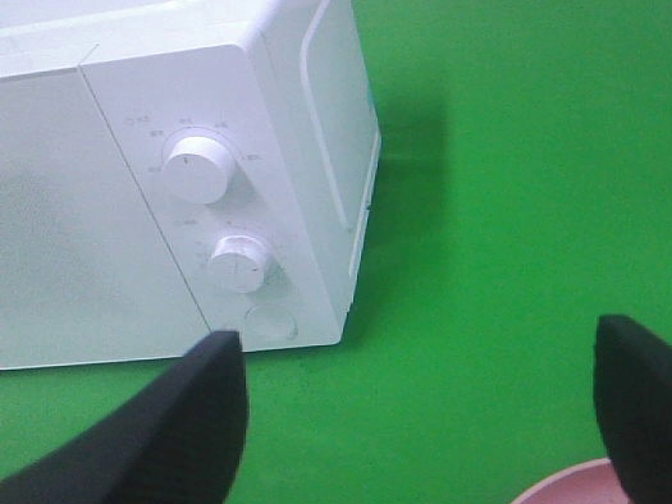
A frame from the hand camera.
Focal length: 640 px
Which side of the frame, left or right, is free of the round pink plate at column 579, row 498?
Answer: left
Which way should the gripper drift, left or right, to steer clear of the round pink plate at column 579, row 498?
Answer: left
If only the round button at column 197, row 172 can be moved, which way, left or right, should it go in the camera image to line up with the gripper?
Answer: right
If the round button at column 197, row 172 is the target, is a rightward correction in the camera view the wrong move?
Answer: yes
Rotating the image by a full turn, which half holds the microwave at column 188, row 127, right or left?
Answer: left
